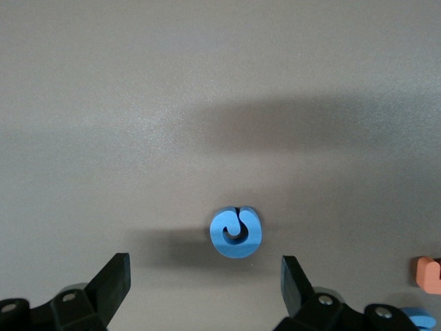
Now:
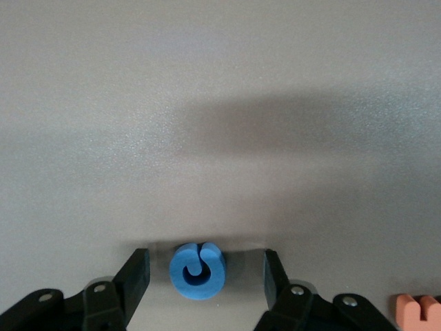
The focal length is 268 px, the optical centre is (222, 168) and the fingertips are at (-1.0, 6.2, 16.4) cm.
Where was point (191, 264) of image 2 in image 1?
[231, 225]
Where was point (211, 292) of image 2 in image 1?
[248, 251]
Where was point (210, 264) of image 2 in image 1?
[248, 224]
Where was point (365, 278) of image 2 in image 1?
[389, 241]
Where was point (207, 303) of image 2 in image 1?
[242, 264]
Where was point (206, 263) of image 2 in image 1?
[244, 224]
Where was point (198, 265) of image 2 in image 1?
[237, 226]
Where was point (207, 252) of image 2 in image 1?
[246, 214]
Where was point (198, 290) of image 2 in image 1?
[236, 249]
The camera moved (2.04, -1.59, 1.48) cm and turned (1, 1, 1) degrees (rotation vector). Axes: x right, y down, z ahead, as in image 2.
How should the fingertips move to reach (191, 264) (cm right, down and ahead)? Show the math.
In image 1: (231, 225)
Lens distortion: small
Without the rotation = (231, 225) rotated by (-1, -1, -1) degrees = (227, 230)
Parallax in x = 227 - 191 = 36 px
Pixels from centre = 227 - 222 = 5 px
Depth = (focal length * move right - pixels from centre * move ahead) / parallax = (268 * 2.04 - 5 * 1.48) / 36 = (546.72 - 7.4) / 36 = 539.32 / 36 = 15.0 cm
Right of the camera = (x - centre x) * depth / focal length = (191 - 222) * 15.0 / 268 = -1.7 cm
Down from the camera = (y - centre y) * depth / focal length = (264 - 168) * 15.0 / 268 = 5.4 cm
From the fingertips = (right, down, depth) - fingertips = (-1.7, 5.4, 15.0) - (-1.0, 6.2, 16.4) = (-0.7, -0.8, -1.4) cm
Is that point where the fingertips would close? yes
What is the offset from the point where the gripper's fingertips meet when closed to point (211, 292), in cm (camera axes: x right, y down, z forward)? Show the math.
In image 1: (248, 251)
Lens distortion: small
Without the rotation = (248, 251) rotated by (-1, -1, -1) degrees = (245, 256)
Parallax in y = 256 - 292 = -36 px
Pixels from centre = 256 - 168 = 88 px
Depth = (focal length * move down - pixels from centre * move ahead) / parallax = (268 * (-1.59) - 88 * 1.48) / (-36) = (-426.12 - 130.24) / (-36) = -556.36 / (-36) = 15.5 cm
Right of the camera = (x - centre x) * depth / focal length = (211 - 222) * 15.5 / 268 = -0.6 cm
Down from the camera = (y - centre y) * depth / focal length = (292 - 168) * 15.5 / 268 = 7.2 cm
From the fingertips = (right, down, depth) - fingertips = (-0.6, 7.2, 15.5) - (-1.0, 6.2, 16.4) = (0.4, 1.0, -0.9) cm
Is that point where the fingertips would close? yes
